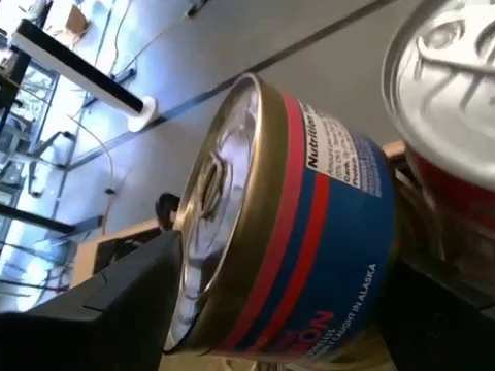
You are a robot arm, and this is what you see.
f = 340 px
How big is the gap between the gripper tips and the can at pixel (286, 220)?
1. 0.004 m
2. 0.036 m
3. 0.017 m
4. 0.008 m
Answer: 2
